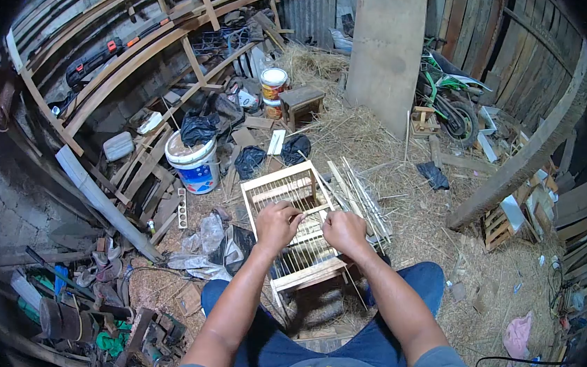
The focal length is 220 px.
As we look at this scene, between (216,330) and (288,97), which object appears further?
(288,97)

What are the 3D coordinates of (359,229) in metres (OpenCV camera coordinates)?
(0.142, 0.097, 0.440)

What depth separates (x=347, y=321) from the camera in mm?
809

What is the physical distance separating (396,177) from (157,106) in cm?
193.7

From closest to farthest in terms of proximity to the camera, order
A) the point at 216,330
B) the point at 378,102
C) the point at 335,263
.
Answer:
1. the point at 216,330
2. the point at 335,263
3. the point at 378,102

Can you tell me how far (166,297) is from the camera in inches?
33.29

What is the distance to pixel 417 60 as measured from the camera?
1.066 metres

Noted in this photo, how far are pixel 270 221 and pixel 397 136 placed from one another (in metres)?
1.315

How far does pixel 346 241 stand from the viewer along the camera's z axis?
42.7cm

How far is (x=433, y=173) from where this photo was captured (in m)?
1.163

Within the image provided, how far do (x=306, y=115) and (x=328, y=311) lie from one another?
4.181 feet

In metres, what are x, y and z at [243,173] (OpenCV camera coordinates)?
(-0.312, -0.064, 1.320)

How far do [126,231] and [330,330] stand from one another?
1.087m

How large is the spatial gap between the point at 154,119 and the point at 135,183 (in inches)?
15.27

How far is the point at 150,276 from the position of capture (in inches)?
35.94

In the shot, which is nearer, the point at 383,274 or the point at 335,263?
the point at 383,274

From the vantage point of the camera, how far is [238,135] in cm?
150.6

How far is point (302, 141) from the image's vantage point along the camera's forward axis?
4.511ft

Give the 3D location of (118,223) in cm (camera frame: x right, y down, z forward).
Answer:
(-83.6, 18.1, 76.3)

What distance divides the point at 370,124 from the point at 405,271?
1.054 metres

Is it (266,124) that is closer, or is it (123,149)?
(123,149)

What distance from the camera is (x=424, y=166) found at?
1229 millimetres

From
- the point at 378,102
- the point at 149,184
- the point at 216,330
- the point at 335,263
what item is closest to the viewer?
the point at 216,330
